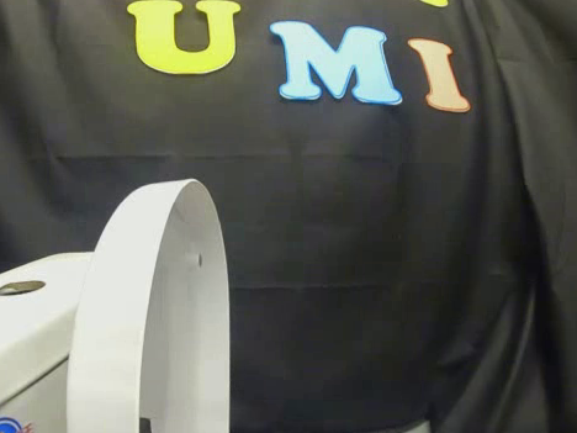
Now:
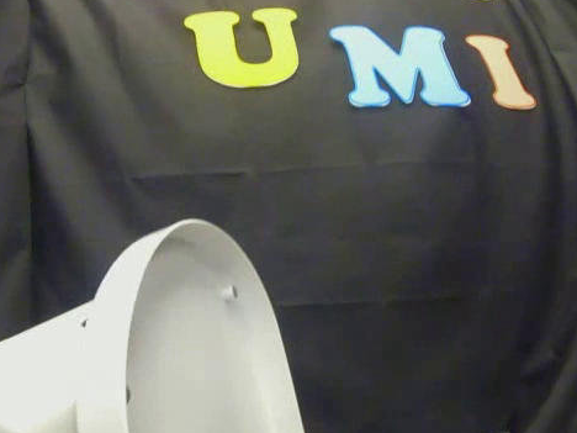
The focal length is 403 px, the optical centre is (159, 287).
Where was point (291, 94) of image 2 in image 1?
[222, 83]
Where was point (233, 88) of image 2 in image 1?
[166, 74]
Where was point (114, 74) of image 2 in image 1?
[49, 54]
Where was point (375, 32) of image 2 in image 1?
[316, 29]
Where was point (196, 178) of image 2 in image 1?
[120, 159]
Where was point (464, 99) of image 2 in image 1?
[395, 98]
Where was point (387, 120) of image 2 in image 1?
[315, 113]
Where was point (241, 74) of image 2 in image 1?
[175, 61]
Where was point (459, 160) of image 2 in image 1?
[382, 155]
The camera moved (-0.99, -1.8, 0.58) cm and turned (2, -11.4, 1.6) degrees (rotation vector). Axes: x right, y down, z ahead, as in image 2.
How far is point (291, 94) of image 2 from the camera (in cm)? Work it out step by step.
In image 1: (222, 83)
Lens distortion: too large to triangulate
Estimated depth ≈ 92.1 cm
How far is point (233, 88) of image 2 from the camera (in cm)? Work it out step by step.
In image 1: (166, 74)
Lens distortion: too large to triangulate
Estimated depth ≈ 95.8 cm
